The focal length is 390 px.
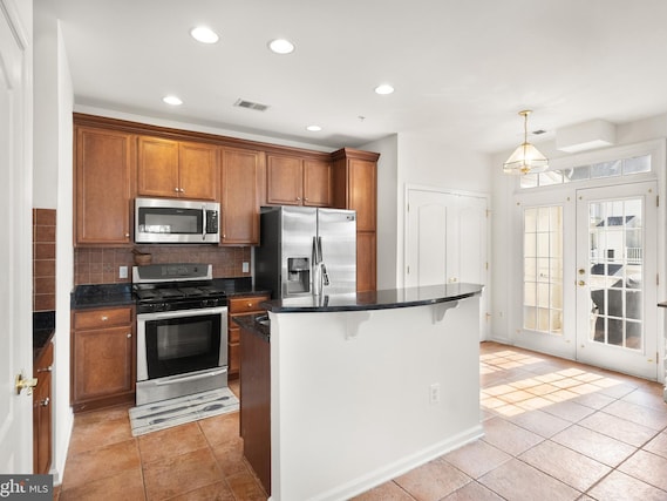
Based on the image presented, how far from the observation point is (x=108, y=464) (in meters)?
2.56

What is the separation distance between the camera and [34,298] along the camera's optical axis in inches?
87.8

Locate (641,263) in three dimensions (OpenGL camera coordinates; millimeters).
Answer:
(3212, -134, -3995)

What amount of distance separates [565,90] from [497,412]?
2.74 metres

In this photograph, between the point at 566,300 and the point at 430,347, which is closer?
the point at 430,347

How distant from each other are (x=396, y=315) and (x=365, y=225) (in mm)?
2514

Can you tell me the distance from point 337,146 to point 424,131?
123 centimetres

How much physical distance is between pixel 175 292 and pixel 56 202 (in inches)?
64.8

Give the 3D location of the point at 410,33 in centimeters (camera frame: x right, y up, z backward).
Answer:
(48, 134, -243)

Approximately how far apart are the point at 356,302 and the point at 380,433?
81 centimetres

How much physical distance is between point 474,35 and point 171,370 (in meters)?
3.57

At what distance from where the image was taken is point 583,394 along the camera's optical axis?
3.57m

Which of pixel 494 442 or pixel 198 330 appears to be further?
pixel 198 330

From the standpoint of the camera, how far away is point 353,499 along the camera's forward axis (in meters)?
2.13

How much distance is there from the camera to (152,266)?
13.2 feet

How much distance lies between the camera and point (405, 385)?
2.40 m

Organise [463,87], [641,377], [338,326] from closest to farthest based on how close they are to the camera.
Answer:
1. [338,326]
2. [463,87]
3. [641,377]

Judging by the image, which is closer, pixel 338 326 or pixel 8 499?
pixel 8 499

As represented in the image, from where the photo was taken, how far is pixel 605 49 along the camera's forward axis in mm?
2567

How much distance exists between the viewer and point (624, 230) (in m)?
4.12

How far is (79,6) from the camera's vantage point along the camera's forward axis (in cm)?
225

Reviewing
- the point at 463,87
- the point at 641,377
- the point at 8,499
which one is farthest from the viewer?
the point at 641,377

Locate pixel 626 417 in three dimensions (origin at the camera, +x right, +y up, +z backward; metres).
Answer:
(2.35, -1.34, -3.09)
